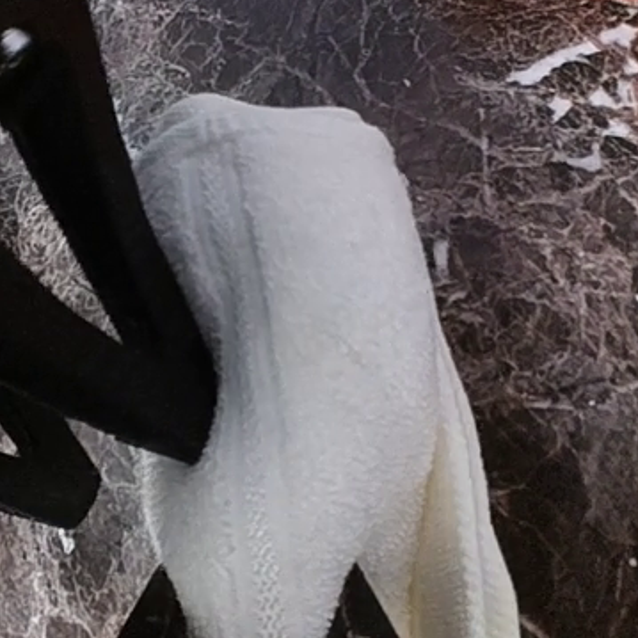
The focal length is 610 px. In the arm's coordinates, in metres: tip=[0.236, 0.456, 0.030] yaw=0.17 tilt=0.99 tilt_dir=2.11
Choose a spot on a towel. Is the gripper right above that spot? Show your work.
Towel: at (338, 464)
Spot straight below the gripper: (319, 582)
Error right in the image ~ 0.021 m
Error up in the image ~ 0.019 m
Image right, in the arm's axes = (cos(yaw), sin(yaw)) = (cos(0.17), sin(0.17)) = (0.986, 0.169)
Image up, in the arm's axes = (-sin(yaw), cos(yaw)) = (-0.169, 0.986)
Move = error right * image right + error up * image up = 0.021 * (0.986, 0.169) + 0.019 * (-0.169, 0.986) = (0.017, 0.022) m
Goal = tip + move = (0.236, 0.456) + (0.017, 0.022) = (0.253, 0.478) m
Length of the move = sqrt(0.017**2 + 0.022**2) = 0.028 m
Lined up (within 0.02 m)? 0.028 >= 0.02, so no
